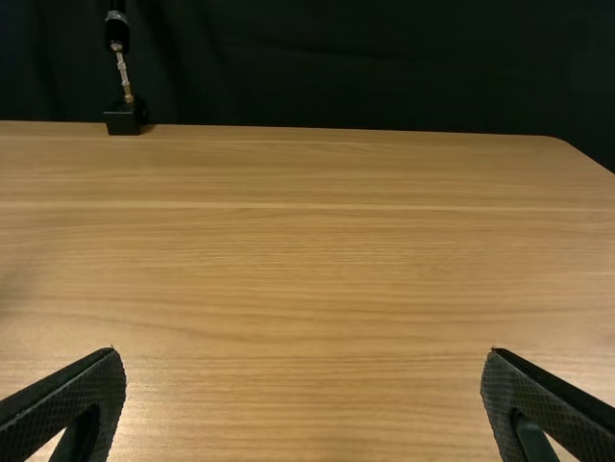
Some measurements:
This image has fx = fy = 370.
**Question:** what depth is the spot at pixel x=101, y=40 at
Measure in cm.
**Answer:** 62.8 cm

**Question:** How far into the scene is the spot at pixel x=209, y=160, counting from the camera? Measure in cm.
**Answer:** 49.6 cm

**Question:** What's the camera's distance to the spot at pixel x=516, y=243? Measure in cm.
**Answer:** 37.8 cm

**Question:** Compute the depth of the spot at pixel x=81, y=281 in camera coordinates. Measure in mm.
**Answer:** 312 mm

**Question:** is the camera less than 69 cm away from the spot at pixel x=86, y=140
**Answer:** yes

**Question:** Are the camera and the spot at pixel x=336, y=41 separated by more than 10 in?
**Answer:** yes

